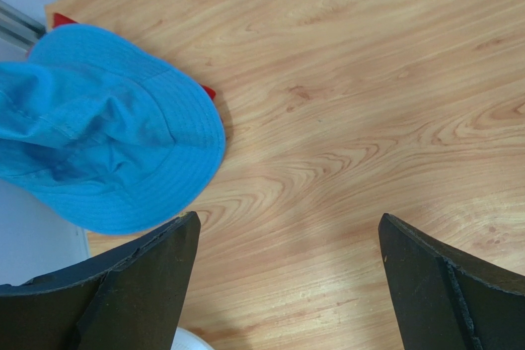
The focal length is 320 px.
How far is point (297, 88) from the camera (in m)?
0.336
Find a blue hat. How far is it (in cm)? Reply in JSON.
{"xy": [97, 131], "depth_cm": 29.0}
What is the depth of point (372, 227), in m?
0.307
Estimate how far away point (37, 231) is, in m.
0.374
